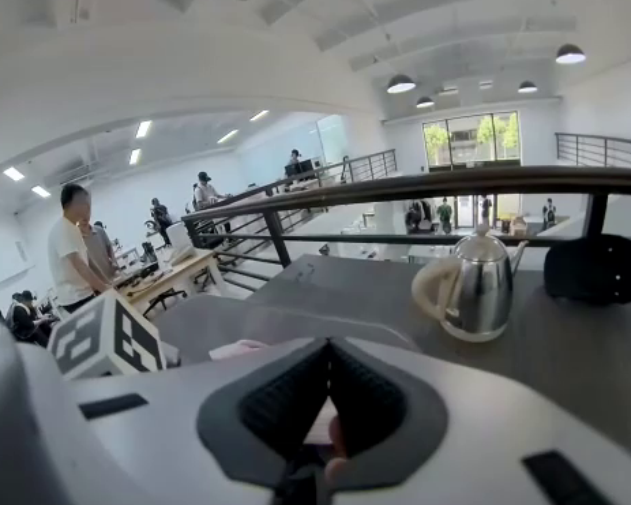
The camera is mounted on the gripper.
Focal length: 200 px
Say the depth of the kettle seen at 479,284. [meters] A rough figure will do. Approx. 0.3 metres.
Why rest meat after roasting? To keep its juices in
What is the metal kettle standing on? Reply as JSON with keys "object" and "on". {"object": "metal kettle", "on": "grey table"}
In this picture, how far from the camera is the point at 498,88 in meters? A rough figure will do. Approx. 3.4 metres.
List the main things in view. Kettle, patterned marker cube, black object, railing, desks, people, lamps, window
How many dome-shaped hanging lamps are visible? Four
